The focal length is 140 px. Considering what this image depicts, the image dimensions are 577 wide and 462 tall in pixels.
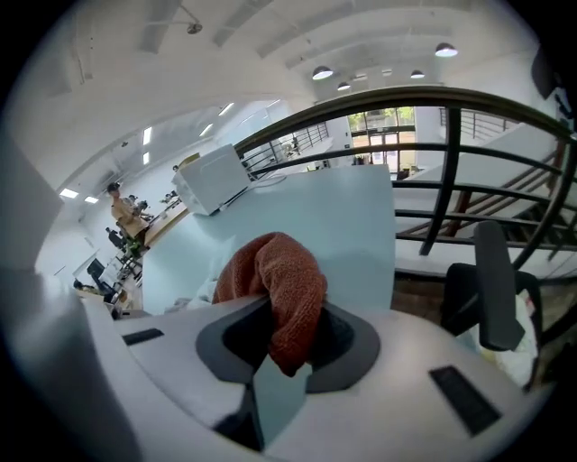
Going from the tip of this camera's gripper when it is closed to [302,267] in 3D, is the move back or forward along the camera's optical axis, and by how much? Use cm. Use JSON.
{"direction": "back", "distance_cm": 2.0}

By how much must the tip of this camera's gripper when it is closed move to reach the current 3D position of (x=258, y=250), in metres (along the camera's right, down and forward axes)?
(-0.020, -0.034, 0.000)

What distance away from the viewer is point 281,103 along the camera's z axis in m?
3.938

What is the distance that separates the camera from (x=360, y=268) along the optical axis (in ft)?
0.614

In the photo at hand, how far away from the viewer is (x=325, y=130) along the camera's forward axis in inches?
223.73

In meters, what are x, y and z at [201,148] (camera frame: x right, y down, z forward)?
(-3.816, -3.321, 4.704)

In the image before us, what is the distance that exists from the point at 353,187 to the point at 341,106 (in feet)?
1.227

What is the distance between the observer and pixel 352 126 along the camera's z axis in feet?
16.149

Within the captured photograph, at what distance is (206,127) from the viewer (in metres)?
4.441

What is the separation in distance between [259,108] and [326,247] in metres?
5.975

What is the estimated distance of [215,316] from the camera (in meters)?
0.062

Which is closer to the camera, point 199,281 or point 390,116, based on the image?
point 199,281

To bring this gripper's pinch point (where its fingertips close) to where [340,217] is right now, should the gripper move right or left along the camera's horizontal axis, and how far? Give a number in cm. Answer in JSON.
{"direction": "right", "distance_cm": 11.6}

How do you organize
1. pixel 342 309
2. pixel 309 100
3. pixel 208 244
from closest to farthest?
pixel 342 309 < pixel 208 244 < pixel 309 100

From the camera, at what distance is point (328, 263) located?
214mm

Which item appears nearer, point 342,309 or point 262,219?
point 342,309

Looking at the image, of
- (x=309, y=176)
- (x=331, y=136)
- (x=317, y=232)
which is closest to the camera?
(x=317, y=232)

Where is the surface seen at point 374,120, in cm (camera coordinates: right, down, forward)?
(336.8, -431.8, 419.7)

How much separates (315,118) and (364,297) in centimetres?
67.8

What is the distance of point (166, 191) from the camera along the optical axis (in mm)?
4012

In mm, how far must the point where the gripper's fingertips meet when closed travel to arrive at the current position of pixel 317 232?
190

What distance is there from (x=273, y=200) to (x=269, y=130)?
0.467 m

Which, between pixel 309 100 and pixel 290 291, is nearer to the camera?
pixel 290 291

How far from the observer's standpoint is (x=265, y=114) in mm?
4210

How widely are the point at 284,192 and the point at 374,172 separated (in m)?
0.332

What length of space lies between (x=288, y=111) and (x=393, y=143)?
17.588ft

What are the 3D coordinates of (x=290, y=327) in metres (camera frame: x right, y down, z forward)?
(-0.001, 0.060, 0.071)
